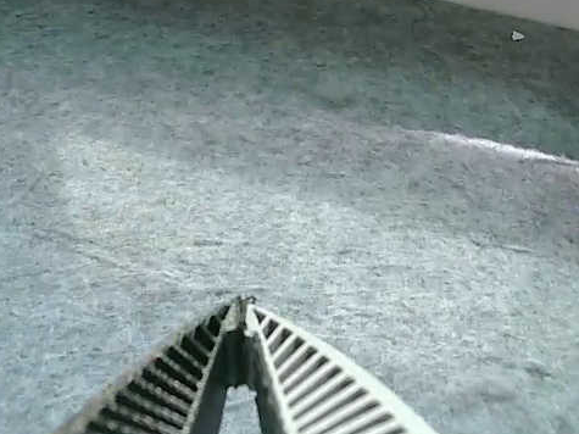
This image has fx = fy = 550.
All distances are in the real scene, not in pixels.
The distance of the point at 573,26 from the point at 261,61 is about 9.5 inches.
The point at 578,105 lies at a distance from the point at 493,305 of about 7.1 inches.
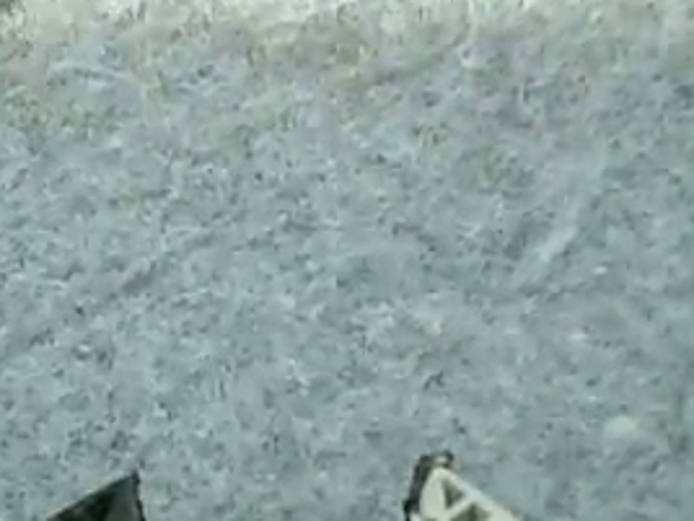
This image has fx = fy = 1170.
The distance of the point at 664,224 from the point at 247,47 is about 2.5 inches.
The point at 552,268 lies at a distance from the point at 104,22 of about 3.0 inches.
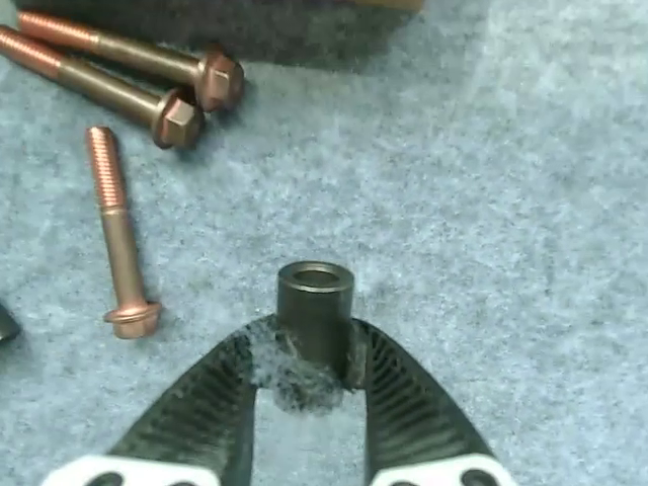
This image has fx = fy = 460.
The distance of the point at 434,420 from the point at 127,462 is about 2.1 inches.
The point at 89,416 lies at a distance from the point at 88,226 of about 3.1 inches.
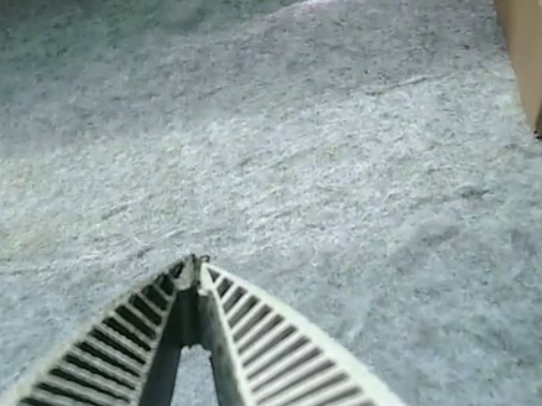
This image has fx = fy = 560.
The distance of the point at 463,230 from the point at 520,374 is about 2.0 inches.
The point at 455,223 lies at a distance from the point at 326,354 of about 5.0 inches.
